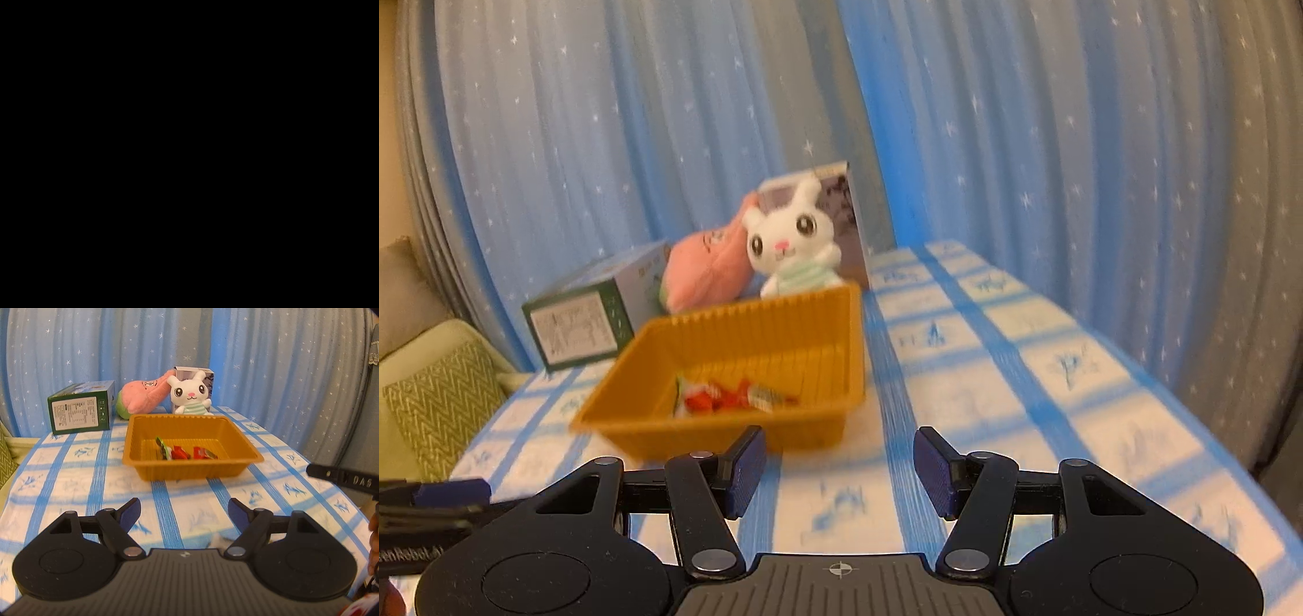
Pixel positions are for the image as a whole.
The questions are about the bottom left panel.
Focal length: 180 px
<question>whats closer to the camera the spot at pixel x=101, y=368 or the small carton at x=189, y=371
Tell me briefly.</question>
<answer>It's the small carton at x=189, y=371.</answer>
<question>need distance the white rabbit plush at x=189, y=397 to the spot at pixel x=98, y=380
Tell me briefly.</question>
<answer>551 mm</answer>
<question>Let me check the distance from the small carton at x=189, y=371 to the spot at pixel x=101, y=368. Tell me briefly.</question>
<answer>Just about 503 mm.</answer>
<question>need distance the spot at pixel x=272, y=373 to the spot at pixel x=261, y=494
Tell me briefly.</question>
<answer>Approximately 738 mm.</answer>
<question>Tell me the distance from the camera to the white rabbit plush at x=189, y=397. Tell me briefly.</question>
<answer>Maybe 536 mm.</answer>
<question>How far away from the viewer does the spot at pixel x=226, y=523 sit? Tell me briefly.</question>
<answer>280 mm.</answer>
